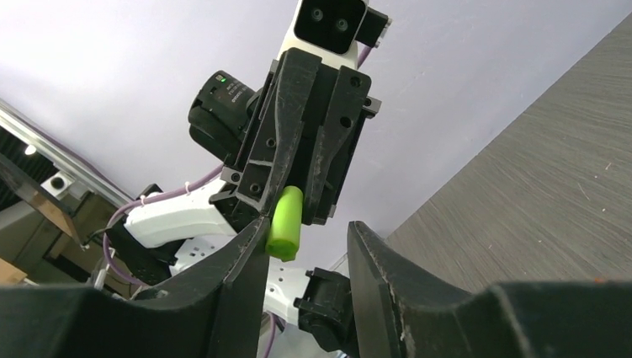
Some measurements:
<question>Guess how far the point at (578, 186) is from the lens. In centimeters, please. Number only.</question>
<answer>44</answer>
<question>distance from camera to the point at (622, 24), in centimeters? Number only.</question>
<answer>59</answer>
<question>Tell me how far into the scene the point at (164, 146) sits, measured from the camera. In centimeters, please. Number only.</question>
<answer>74</answer>
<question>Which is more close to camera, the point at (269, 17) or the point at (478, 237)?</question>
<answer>point at (478, 237)</answer>
